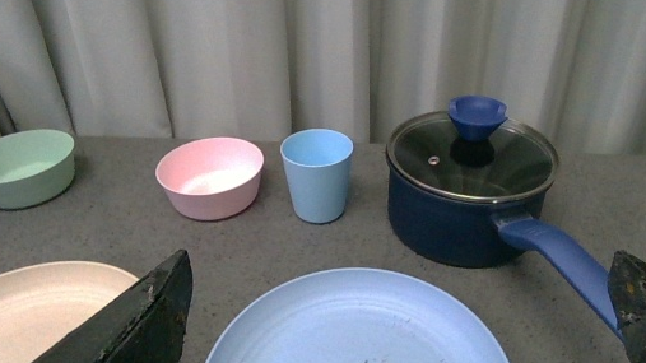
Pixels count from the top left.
(1) The blue cup, left of the hand or right of it?
Solution: left
(2) Along the tool's pointing axis, how far past the tip is the blue cup (centimetres)? Leave out the unit.
Solution: 36.3
